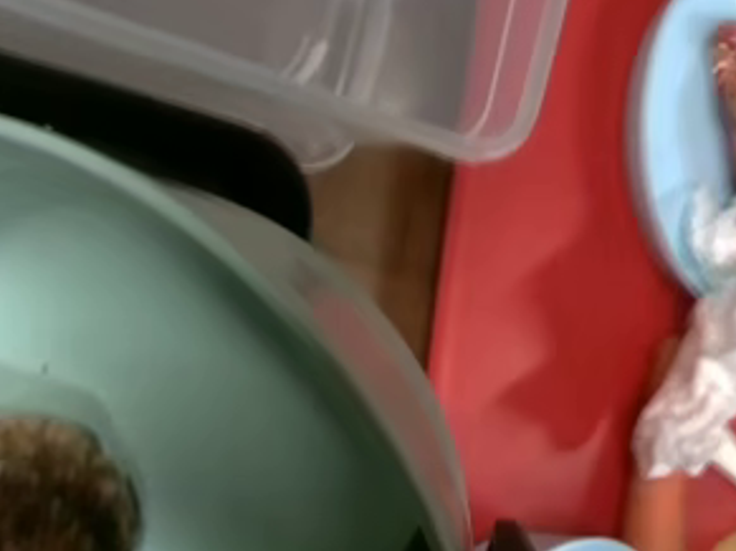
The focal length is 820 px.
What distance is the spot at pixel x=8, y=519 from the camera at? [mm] 123mm.
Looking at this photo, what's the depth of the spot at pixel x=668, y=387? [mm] 345mm.
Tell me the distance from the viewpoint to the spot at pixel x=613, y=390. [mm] 376mm.
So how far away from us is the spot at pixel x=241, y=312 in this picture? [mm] 125mm.
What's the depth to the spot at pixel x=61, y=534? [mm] 127mm.
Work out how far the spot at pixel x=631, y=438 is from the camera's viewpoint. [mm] 384mm.
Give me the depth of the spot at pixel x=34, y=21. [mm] 161mm.
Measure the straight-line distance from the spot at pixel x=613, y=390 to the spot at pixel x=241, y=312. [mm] 288mm.
